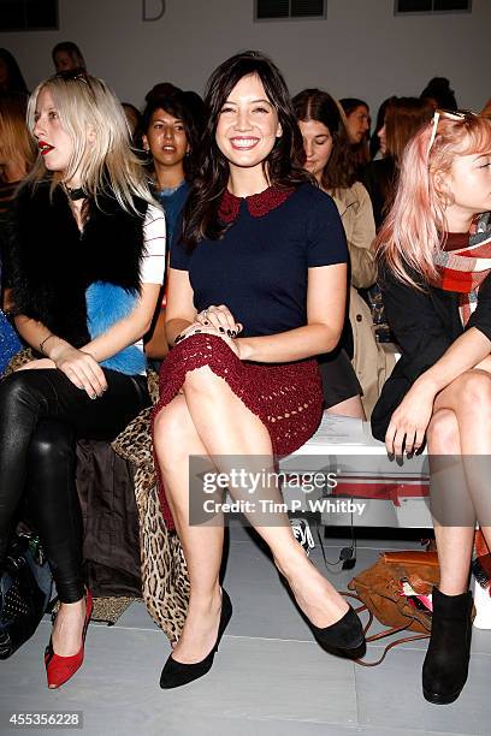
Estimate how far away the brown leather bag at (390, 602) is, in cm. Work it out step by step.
Edge pixels: (380, 554), (380, 664)
Actual size ~ 29.2 cm
Size in the image = 664 - 554 = 110 px
Focal length ~ 760 px
Distance = focal length * actual size / size in the image = 760 * 29.2 / 110 = 201.7 cm
